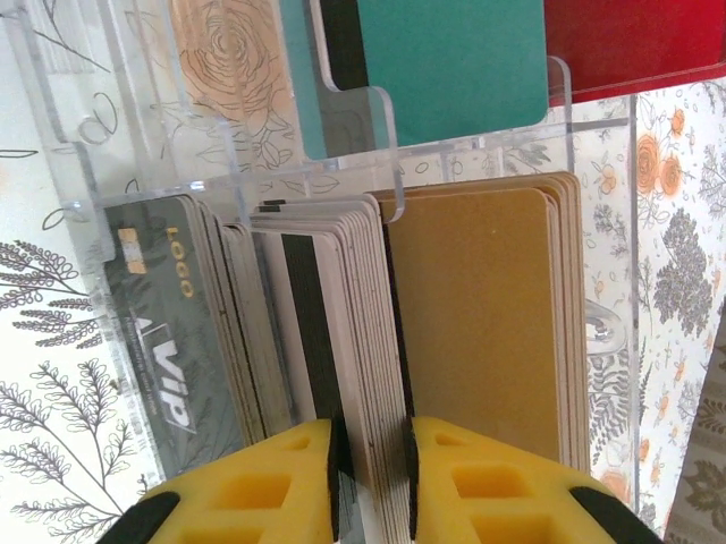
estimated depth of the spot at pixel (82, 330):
12.3 centimeters.
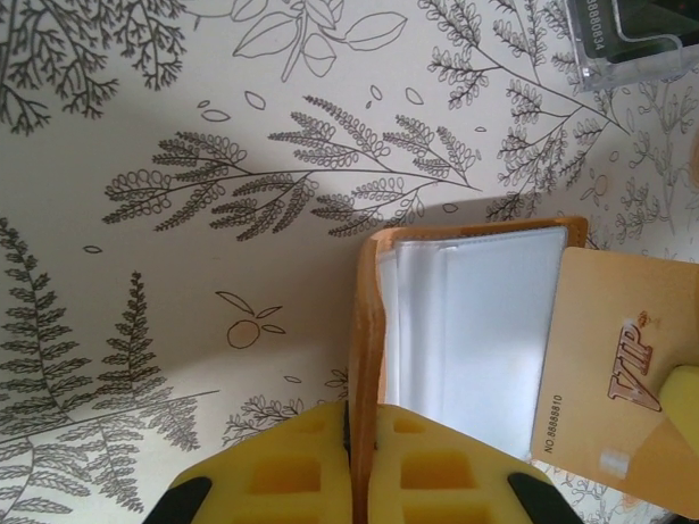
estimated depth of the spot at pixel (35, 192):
8.6 centimeters.
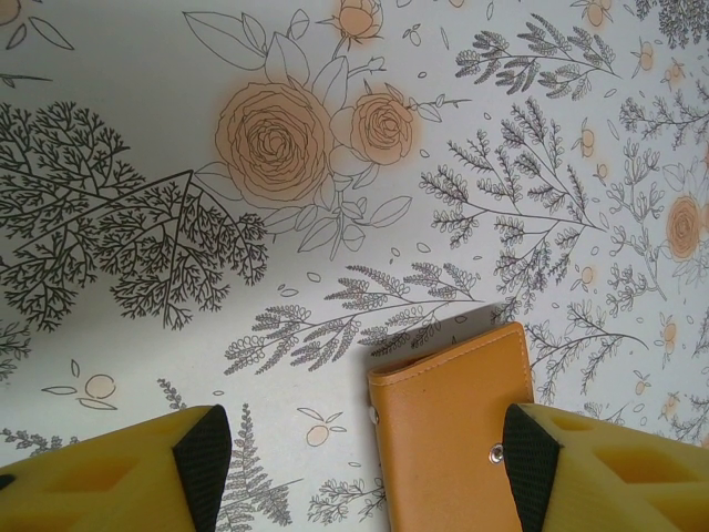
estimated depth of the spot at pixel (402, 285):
16.9 centimeters.
